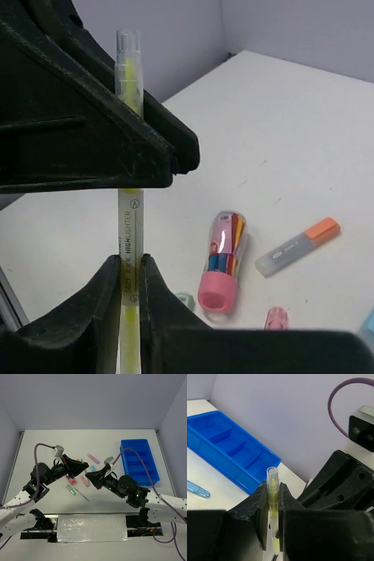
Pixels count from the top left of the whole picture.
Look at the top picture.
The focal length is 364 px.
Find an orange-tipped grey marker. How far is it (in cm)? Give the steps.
Pixel: (296, 247)
Endpoints: (259, 270), (337, 223)
Size in pixels = √((337 - 259)² + (270 - 223)²) = 91 px
Real size ≈ 11.5 cm
Distance from the camera = focal length × real size / size in pixels = 364 × 11.5 / 91 = 46.0 cm
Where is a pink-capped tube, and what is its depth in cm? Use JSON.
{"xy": [221, 259], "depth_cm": 43.8}
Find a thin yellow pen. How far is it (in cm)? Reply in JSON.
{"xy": [128, 217], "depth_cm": 13.5}
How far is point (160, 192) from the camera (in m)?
0.60
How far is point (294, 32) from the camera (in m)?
0.70
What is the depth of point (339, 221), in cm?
47.0
